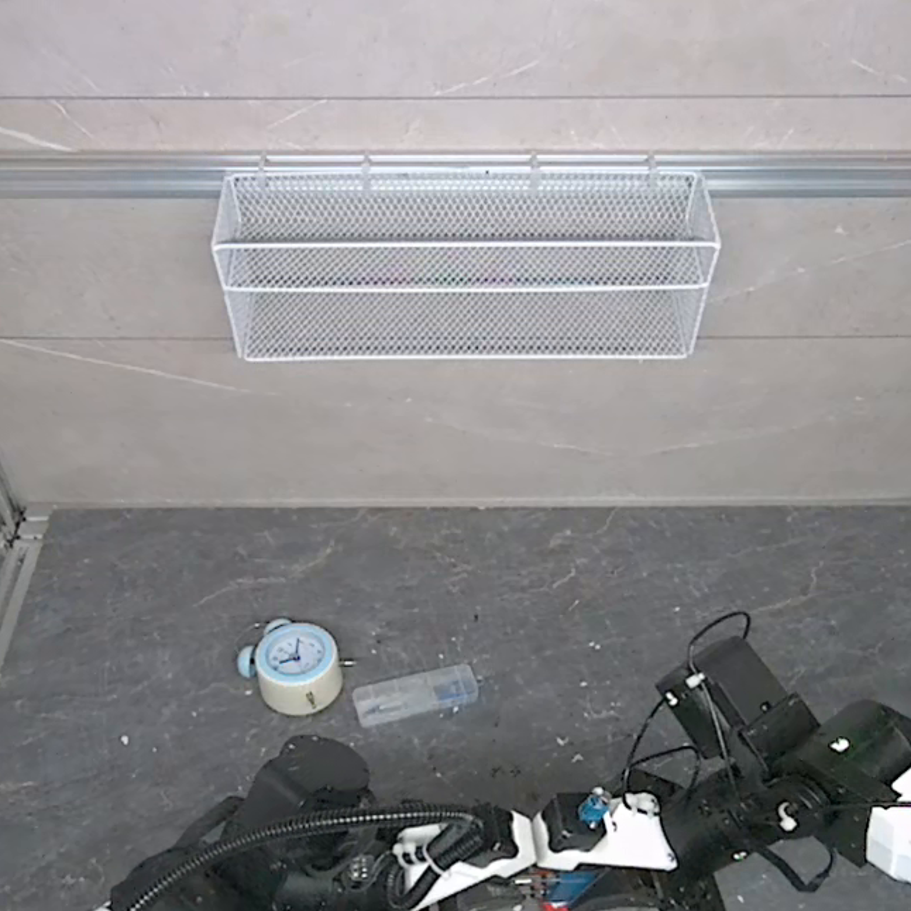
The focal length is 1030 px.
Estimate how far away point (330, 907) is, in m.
0.640
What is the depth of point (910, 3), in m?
0.841
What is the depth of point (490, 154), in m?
0.925
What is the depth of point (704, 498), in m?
1.257
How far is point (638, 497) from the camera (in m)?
1.264
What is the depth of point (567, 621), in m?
1.133
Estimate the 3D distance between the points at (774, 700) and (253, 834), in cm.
32.6
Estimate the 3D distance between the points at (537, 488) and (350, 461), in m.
0.232
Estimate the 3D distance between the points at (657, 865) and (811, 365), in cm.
67.4
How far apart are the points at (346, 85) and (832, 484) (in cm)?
73.8
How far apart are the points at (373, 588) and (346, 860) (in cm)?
55.5
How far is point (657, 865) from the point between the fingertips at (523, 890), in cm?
10.9
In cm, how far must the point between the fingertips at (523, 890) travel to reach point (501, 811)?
12.8
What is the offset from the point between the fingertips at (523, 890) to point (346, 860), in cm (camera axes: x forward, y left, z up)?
-9.3, 11.7, 4.5
